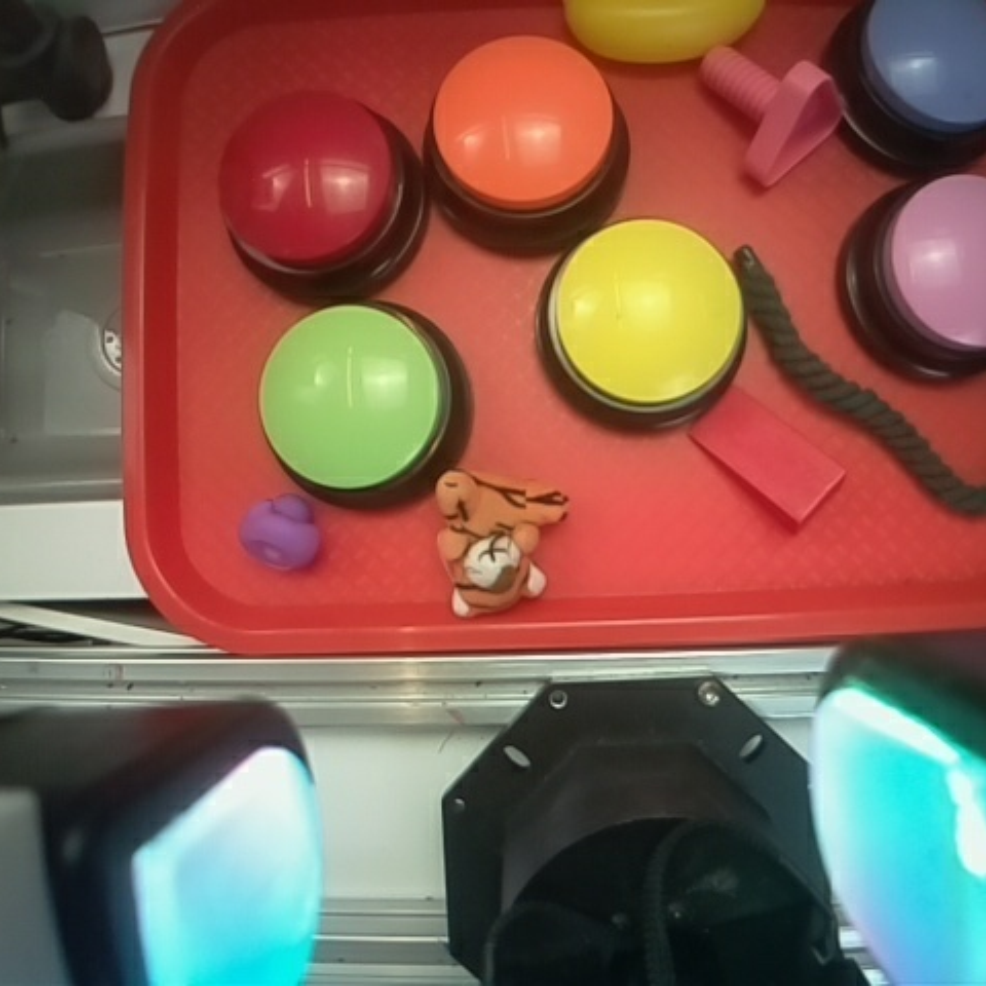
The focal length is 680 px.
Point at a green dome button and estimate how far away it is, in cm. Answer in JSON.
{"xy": [354, 397], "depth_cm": 25.1}
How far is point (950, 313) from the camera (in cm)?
26.3
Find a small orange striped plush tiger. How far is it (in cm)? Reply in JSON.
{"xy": [491, 539], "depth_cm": 25.7}
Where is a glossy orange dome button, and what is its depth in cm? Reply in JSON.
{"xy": [524, 128], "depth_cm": 26.1}
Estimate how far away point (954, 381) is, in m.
0.29
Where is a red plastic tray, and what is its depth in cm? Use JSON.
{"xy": [631, 604], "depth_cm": 28.0}
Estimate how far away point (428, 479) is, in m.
0.27
